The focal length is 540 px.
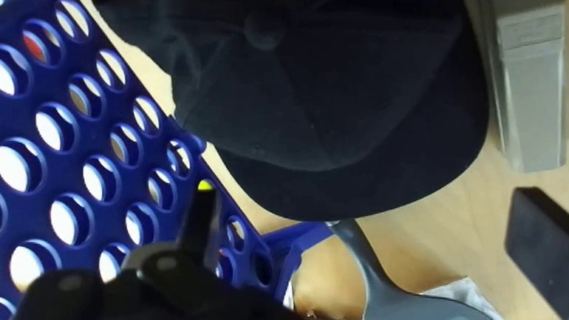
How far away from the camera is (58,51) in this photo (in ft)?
0.929

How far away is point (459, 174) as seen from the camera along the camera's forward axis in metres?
0.370

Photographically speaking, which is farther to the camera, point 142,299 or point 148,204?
point 148,204

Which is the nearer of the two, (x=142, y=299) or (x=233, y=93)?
(x=142, y=299)

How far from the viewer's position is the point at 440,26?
24.8 centimetres

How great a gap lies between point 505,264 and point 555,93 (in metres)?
0.181

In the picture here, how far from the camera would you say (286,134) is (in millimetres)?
254

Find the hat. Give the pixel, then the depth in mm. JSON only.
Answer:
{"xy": [319, 57], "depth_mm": 227}

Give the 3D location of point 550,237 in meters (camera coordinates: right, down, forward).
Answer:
(0.066, 0.019, 0.139)

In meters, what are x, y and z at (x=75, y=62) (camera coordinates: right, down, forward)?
(-0.114, -0.053, 0.289)

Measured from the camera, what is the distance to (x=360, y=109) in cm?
25.2

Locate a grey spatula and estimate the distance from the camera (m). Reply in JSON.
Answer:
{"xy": [408, 300], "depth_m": 0.427}

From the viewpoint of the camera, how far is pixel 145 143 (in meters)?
0.319

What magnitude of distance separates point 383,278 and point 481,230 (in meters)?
0.082

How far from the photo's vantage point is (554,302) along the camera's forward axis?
13.9cm

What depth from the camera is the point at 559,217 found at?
0.138 metres

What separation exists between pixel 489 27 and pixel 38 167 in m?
0.237

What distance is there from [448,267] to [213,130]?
0.856ft

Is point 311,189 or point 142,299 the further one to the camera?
point 311,189
